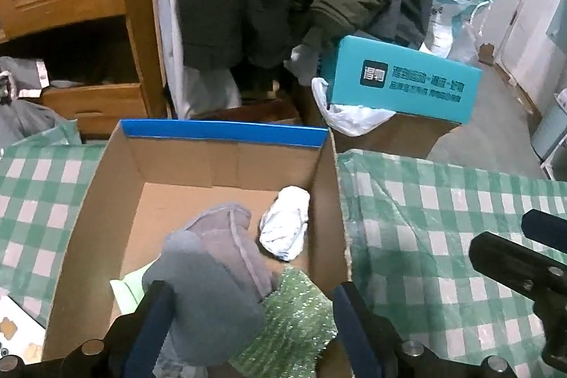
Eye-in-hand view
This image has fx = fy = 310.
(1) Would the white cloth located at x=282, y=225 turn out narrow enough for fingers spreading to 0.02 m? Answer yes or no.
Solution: No
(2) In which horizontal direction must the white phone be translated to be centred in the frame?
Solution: Right
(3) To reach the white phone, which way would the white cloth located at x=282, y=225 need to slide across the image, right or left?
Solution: Left
